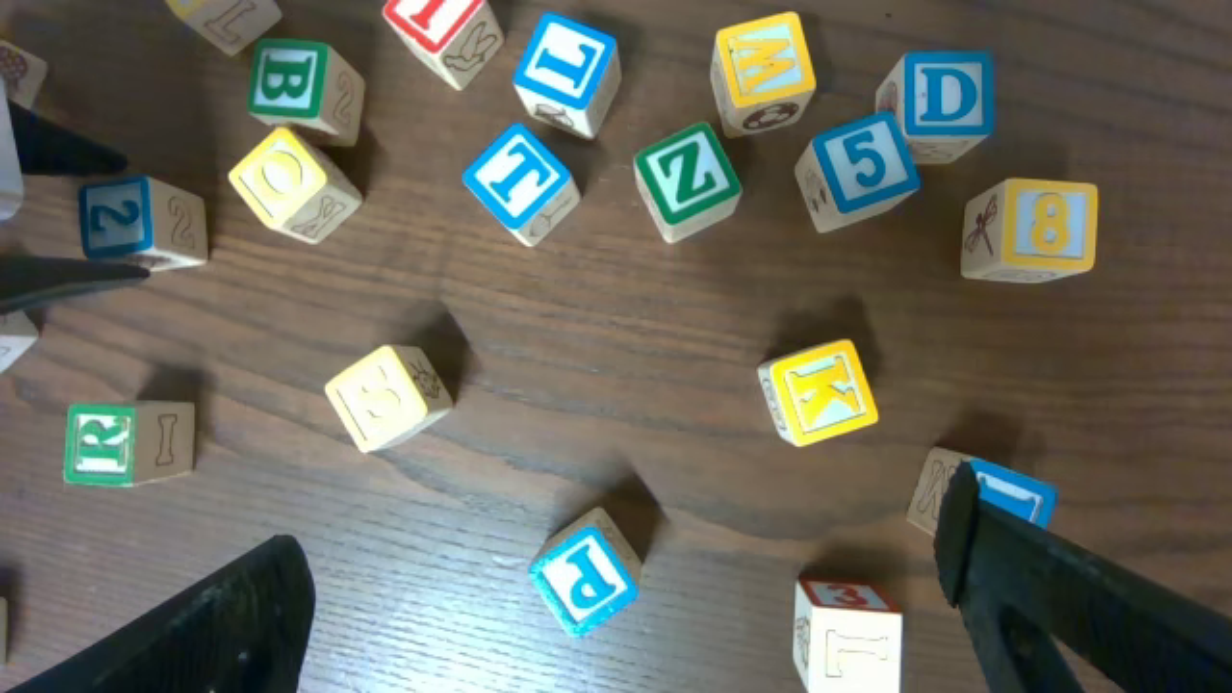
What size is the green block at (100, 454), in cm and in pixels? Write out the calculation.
Actual span ≈ 3.0 cm
Opposite edges: (100, 405), (100, 486)
Span in the image = 486 - 405 = 81 px
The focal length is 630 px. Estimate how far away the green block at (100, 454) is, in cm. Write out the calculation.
Distance from the camera = focal length · actual span / span in the image = 630 · 3.0 / 81 = 23.3 cm
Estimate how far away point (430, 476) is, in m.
0.25
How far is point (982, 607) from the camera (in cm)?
8.6
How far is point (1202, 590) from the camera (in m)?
0.23
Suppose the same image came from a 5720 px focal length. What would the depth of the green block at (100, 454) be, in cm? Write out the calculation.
Distance from the camera = focal length · actual span / span in the image = 5720 · 3.0 / 81 = 211.9 cm
